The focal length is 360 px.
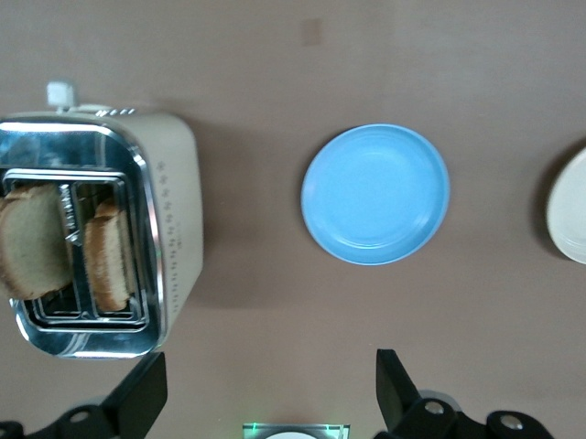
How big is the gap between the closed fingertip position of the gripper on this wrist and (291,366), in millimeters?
475

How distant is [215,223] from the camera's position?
0.517 m

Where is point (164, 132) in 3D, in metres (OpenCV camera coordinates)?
(-0.140, -0.097, 0.376)

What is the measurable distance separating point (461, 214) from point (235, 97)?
1.182ft

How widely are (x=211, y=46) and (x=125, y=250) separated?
0.276 m

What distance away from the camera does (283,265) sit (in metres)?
0.541

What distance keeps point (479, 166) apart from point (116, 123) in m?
0.455

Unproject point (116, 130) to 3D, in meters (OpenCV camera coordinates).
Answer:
(-0.152, -0.079, 0.299)

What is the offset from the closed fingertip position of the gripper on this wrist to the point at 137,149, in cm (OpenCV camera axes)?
(-12.6, -12.6, 14.0)

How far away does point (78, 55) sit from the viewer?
44.1 centimetres

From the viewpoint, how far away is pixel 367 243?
1.715 ft

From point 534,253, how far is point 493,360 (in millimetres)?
203

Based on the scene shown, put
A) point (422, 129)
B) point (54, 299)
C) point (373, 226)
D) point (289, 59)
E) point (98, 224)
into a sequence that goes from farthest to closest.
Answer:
point (373, 226), point (422, 129), point (289, 59), point (54, 299), point (98, 224)

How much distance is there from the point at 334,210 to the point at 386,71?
0.195 meters

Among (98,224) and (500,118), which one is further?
(500,118)

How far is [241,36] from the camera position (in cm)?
43.7

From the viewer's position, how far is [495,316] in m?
0.577

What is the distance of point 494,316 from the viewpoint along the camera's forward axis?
576 millimetres

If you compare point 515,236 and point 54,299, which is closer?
point 54,299

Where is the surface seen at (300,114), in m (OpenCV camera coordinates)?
(0.006, -0.144, 0.469)

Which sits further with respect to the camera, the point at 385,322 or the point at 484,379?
the point at 484,379

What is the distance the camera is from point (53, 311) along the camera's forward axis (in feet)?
1.173

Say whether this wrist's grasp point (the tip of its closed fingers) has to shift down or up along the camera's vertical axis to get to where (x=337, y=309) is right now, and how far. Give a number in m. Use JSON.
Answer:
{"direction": "down", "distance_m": 0.076}

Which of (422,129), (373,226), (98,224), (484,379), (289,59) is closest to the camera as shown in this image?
(98,224)

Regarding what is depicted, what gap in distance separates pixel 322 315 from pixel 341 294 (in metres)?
0.047

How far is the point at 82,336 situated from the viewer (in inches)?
14.38

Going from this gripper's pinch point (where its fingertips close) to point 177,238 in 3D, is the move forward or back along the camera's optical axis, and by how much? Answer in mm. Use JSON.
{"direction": "forward", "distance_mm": 220}
